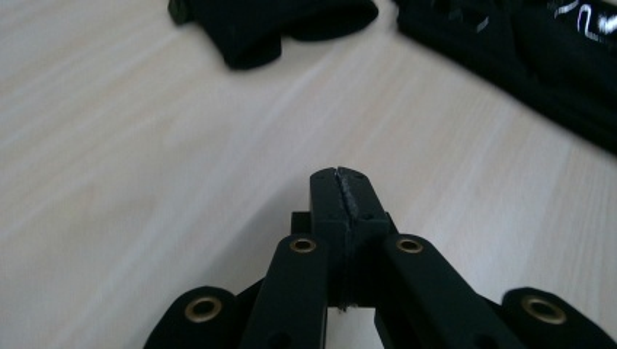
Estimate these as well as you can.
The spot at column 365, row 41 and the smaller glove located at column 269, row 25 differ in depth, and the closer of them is the smaller glove located at column 269, row 25.
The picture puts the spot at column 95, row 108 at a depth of 13.2 cm.
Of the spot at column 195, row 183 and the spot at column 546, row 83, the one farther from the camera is the spot at column 546, row 83.
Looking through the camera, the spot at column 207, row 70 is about 14.8 cm away.
